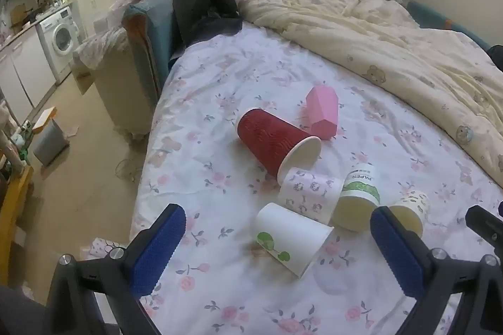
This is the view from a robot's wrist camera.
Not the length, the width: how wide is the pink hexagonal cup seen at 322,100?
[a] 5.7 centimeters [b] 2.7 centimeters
[a] 5.7 centimeters
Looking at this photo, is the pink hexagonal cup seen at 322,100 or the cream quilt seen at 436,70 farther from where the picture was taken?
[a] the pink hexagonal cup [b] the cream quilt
[b] the cream quilt
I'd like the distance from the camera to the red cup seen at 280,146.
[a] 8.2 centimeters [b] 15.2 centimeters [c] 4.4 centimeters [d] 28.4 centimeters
[d] 28.4 centimeters
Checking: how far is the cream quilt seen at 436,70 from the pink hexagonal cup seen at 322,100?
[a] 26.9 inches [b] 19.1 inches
[b] 19.1 inches
